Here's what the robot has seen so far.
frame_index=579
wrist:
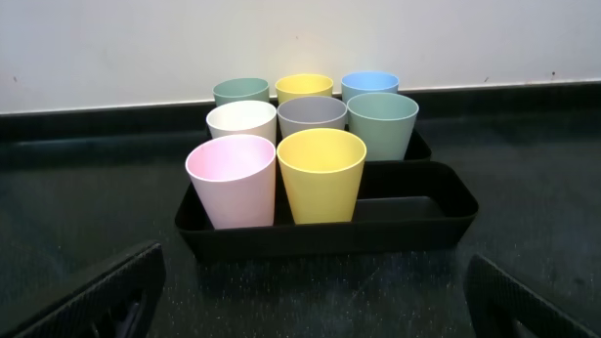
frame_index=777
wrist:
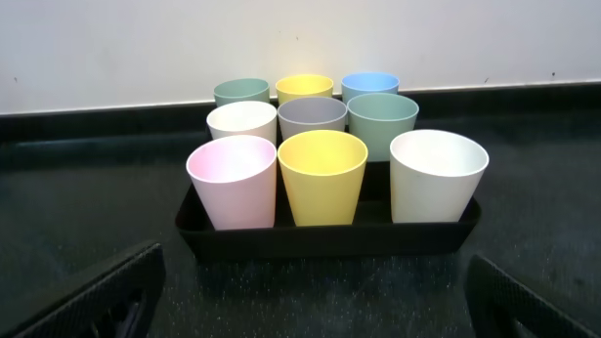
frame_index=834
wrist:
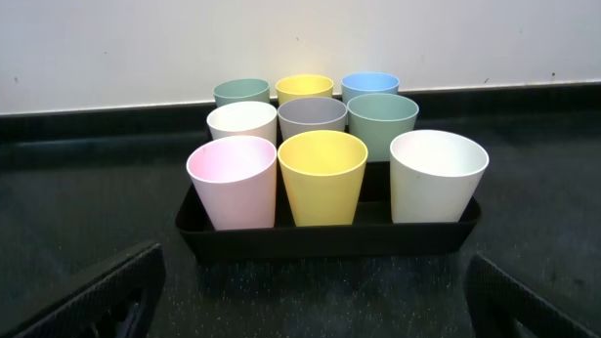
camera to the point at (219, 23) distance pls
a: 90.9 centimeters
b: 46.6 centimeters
b
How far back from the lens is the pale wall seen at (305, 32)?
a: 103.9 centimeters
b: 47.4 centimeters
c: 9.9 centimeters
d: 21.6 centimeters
b
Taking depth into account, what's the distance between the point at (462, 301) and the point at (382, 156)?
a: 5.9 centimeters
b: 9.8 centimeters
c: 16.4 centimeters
c
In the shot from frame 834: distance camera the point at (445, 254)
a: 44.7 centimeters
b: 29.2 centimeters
b
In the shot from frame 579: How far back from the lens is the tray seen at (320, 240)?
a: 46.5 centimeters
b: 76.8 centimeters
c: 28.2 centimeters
c
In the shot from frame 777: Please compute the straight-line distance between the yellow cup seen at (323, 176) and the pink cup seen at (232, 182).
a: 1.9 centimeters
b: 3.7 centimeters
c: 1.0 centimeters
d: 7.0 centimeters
d
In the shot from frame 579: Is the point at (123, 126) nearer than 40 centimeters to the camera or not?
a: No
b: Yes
a
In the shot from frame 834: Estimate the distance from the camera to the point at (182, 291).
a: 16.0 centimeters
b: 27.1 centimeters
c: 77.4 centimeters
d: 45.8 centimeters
b
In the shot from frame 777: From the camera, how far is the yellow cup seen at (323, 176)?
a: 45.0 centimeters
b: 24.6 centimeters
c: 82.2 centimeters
b
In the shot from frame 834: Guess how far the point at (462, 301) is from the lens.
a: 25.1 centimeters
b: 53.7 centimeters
a
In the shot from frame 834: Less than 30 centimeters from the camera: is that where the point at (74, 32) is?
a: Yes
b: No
b
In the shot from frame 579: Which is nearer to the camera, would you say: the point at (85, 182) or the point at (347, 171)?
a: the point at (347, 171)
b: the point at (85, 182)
a
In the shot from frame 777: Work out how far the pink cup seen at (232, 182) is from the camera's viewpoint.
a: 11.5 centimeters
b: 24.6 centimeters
b
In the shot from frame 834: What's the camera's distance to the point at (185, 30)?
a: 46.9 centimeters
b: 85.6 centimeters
a
